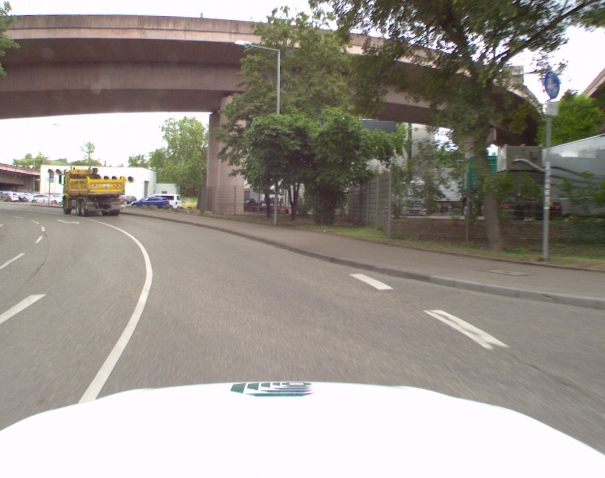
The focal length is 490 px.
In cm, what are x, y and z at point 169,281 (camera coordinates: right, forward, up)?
(-247, 896, -76)

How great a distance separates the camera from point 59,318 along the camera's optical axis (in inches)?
249

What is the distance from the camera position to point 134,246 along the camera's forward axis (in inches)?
590

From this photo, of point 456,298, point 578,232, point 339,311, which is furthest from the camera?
point 578,232

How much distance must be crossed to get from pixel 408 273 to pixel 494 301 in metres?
2.10

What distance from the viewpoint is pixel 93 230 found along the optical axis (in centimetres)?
2204

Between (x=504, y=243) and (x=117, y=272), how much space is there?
10.3 metres

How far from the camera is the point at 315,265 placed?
11012mm

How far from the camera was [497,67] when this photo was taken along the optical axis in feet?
35.5

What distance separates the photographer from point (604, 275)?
8.95 meters

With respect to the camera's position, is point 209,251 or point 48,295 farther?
point 209,251

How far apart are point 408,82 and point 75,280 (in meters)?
13.7

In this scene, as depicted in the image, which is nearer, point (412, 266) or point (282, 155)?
point (412, 266)

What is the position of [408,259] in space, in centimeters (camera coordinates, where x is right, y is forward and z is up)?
(224, 1101, -39)

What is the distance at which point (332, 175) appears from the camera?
20.8 m

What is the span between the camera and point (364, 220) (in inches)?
911

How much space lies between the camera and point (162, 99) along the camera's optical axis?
121ft

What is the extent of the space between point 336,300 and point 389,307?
800mm

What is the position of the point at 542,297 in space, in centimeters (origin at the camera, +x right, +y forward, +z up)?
(337, 743, -80)

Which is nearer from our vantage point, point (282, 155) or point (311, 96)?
point (282, 155)

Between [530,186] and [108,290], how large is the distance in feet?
50.9

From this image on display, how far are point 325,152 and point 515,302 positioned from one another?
13.8 metres

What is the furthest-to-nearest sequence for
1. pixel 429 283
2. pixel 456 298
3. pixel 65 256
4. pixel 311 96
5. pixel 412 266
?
1. pixel 311 96
2. pixel 65 256
3. pixel 412 266
4. pixel 429 283
5. pixel 456 298
